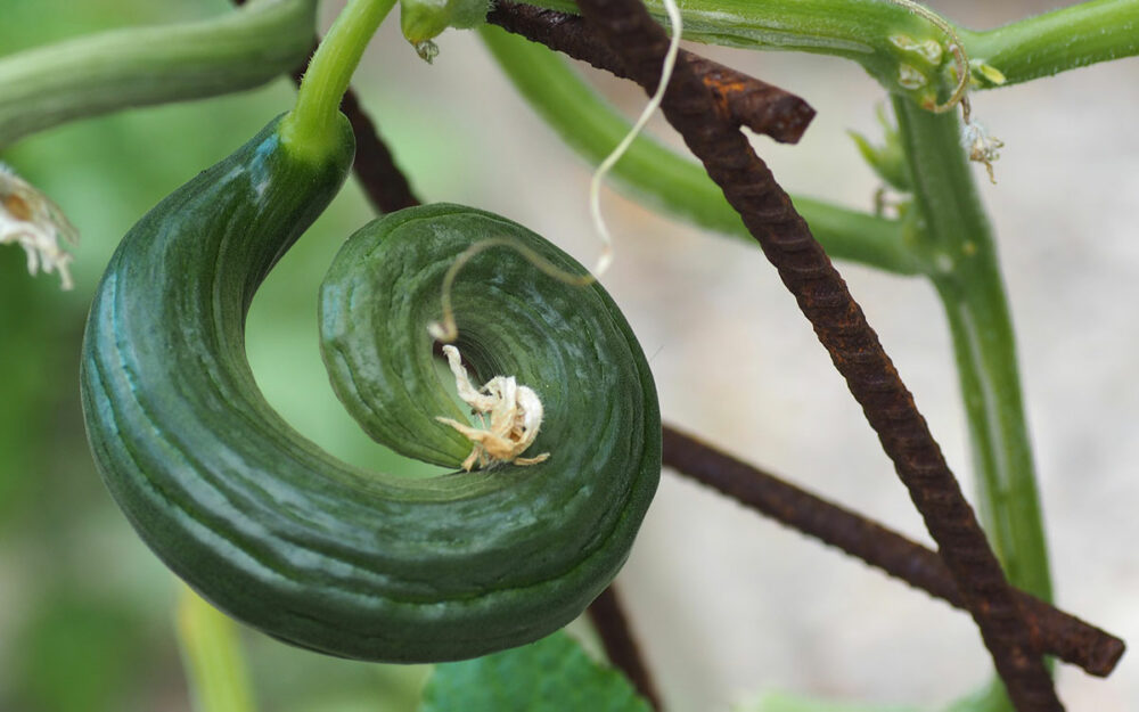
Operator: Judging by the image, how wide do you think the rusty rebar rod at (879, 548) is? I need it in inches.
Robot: 0.3
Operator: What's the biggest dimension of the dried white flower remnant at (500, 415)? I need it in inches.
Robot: 1.0
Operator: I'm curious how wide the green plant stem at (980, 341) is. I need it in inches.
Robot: 0.6
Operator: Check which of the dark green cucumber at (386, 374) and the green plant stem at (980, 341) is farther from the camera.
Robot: green plant stem
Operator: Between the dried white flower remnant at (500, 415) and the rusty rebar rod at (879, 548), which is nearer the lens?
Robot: dried white flower remnant
